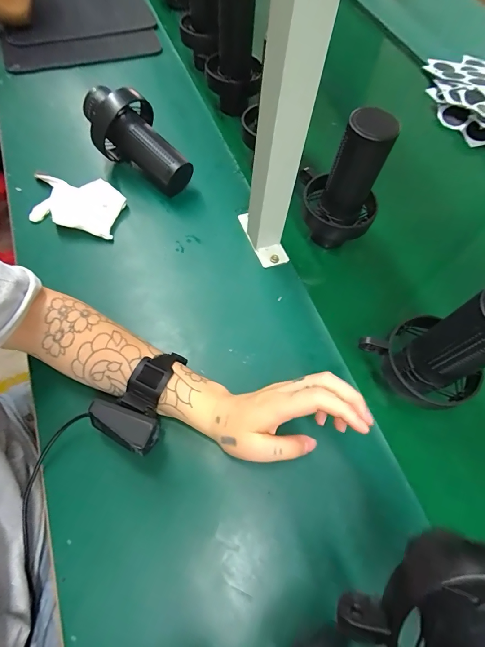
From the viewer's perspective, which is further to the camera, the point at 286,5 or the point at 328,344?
the point at 328,344

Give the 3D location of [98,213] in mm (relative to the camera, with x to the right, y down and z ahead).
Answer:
(-203, -155, 466)

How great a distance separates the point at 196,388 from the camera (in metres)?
0.332

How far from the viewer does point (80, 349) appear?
1.077ft

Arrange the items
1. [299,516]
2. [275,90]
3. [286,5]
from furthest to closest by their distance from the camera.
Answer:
1. [299,516]
2. [275,90]
3. [286,5]

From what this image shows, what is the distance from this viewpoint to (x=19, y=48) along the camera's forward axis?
61.8 cm

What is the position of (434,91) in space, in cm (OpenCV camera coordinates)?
(38.7, -46.5, 66.5)

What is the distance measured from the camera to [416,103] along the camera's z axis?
0.687m

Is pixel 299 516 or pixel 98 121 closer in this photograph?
pixel 299 516

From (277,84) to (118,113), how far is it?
11.42 inches

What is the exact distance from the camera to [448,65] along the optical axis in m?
0.693

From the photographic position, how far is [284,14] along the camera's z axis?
23.1 centimetres

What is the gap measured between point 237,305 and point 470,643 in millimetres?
360

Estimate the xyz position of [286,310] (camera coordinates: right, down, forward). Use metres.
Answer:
(0.057, -0.017, 0.433)

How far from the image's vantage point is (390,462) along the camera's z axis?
0.345 metres

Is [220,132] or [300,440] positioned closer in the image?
[300,440]

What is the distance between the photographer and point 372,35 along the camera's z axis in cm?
72.2

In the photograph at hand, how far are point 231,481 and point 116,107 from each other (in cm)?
50.2

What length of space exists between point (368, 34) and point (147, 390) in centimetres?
88.6

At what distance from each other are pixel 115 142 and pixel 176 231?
0.163 metres

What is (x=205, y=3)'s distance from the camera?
1.942 feet

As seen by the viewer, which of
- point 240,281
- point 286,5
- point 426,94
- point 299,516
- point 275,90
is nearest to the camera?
point 286,5

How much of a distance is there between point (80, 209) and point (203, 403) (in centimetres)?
33.1
